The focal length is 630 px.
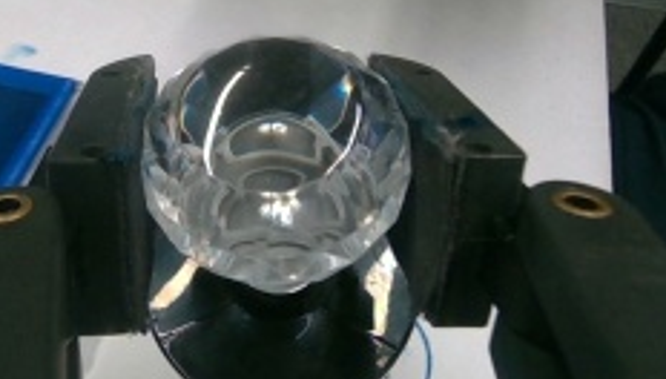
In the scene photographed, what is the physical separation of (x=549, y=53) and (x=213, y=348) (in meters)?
0.202

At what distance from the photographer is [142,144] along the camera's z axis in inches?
3.32

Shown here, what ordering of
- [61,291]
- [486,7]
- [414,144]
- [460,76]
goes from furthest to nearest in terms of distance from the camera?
[486,7] → [460,76] → [414,144] → [61,291]

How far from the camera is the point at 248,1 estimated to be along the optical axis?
0.860 feet

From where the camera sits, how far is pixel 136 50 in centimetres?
24.3

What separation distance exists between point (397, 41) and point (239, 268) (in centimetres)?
19.2

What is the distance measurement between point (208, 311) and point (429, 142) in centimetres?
4.6

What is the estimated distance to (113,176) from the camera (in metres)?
0.075

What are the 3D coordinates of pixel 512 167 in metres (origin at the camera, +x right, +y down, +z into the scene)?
(0.022, -0.003, 0.081)

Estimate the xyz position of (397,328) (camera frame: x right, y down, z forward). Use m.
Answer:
(0.010, 0.023, 0.106)

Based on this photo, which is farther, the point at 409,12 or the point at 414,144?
the point at 409,12

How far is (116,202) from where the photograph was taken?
7.7 centimetres

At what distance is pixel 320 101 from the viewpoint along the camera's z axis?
87 mm

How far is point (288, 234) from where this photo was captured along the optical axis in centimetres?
7.9

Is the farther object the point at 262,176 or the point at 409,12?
the point at 409,12

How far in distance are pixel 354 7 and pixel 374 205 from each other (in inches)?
7.73

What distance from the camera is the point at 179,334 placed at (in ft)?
0.333

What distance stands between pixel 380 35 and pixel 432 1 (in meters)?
0.031

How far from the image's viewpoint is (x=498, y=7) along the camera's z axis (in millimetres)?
269

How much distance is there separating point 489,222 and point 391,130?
0.017 meters

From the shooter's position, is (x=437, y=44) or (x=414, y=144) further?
(x=437, y=44)

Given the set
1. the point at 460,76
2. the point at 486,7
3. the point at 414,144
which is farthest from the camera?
the point at 486,7

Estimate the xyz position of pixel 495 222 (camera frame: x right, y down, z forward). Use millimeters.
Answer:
(20, 4, 85)
